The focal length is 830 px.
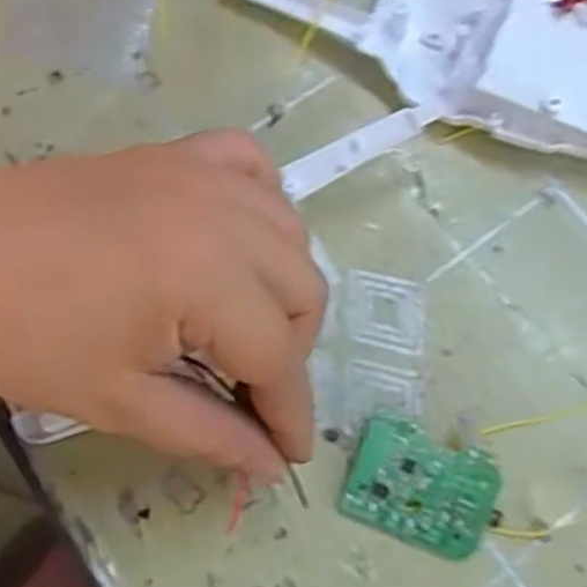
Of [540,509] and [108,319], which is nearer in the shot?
[108,319]

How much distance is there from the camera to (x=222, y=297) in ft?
0.647

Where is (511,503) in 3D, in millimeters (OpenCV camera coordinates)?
(67, 64, 269)

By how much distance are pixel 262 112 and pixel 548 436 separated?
14.8 cm

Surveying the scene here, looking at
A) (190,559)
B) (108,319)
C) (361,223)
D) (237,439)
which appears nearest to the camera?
(108,319)

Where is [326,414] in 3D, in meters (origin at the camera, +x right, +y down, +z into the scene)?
(0.010, 0.038, 0.274)

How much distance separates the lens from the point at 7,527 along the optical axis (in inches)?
16.57

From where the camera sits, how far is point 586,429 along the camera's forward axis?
27.7cm

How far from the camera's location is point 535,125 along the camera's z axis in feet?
0.948

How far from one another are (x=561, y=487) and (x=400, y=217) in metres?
0.100

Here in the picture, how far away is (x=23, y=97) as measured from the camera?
30.1 centimetres

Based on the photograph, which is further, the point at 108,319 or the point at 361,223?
the point at 361,223

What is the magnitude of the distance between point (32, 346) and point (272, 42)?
16.4cm

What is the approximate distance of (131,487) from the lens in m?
0.265

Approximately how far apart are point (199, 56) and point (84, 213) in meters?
0.132

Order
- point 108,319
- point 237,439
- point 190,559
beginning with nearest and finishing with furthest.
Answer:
point 108,319 → point 237,439 → point 190,559

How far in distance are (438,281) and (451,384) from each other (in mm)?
35

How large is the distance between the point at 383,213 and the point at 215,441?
0.110 metres

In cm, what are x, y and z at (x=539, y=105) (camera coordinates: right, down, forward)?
(8.5, -6.5, 28.5)

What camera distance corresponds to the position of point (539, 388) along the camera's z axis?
0.918 ft

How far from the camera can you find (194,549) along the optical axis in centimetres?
26.2

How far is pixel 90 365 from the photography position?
199 millimetres
